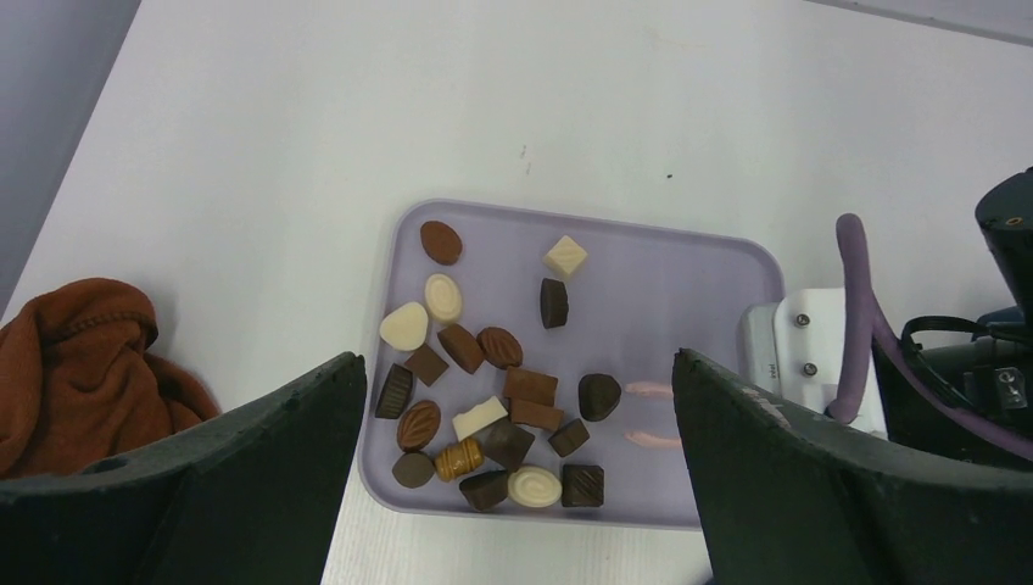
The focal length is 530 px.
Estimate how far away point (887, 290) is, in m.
0.445
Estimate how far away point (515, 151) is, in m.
0.435
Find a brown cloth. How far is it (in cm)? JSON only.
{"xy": [98, 399], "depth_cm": 28.5}
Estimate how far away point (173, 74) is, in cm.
41.2
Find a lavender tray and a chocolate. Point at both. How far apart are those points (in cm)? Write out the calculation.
Lavender tray: pixel (665, 285), depth ≈ 41.4 cm
Chocolate: pixel (396, 390), depth ≈ 34.3 cm
Offset in the image plane ≈ 20.6 cm
Depth offset = 41.4 − 34.3 = 7.1 cm
Total distance = √(offset in the image plane² + depth offset²) = √(20.6² + 7.1²) = 21.8 cm
